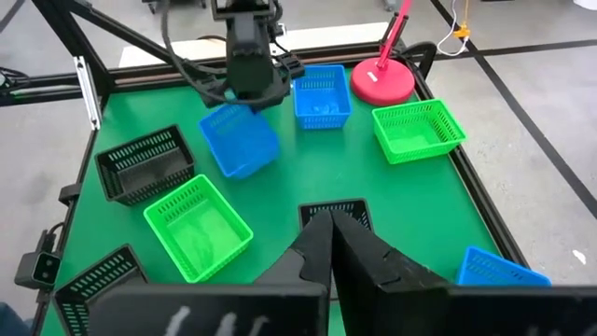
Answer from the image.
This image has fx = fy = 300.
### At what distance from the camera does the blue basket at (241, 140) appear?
24 inches

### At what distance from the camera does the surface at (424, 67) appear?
31 inches

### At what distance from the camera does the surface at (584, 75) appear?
79 inches

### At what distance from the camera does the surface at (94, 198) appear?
22 inches

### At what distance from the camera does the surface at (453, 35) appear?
90 inches

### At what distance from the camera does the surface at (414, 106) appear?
24 inches

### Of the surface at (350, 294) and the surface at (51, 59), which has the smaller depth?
the surface at (350, 294)

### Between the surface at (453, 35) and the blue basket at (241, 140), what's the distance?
91 inches

